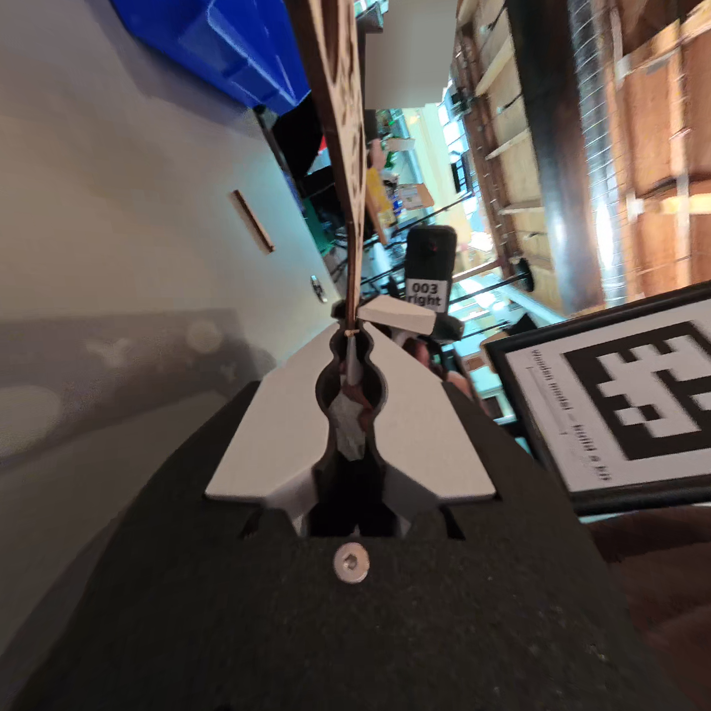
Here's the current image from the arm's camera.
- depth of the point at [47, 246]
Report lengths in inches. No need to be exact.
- The point at [47, 246] has a depth from the camera of 4 in.
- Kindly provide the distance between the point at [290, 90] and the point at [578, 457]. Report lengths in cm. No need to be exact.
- The actual distance between the point at [290, 90] and the point at [578, 457] is close to 53 cm.
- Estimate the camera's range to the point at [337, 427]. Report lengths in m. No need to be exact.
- The distance from the camera to the point at [337, 427] is 0.27 m.
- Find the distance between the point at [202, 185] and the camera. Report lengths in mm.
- Relative to the camera, the point at [202, 185] sits at a depth of 199 mm.
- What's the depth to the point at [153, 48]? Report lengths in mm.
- The depth of the point at [153, 48] is 199 mm.
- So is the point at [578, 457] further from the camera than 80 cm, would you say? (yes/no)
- no
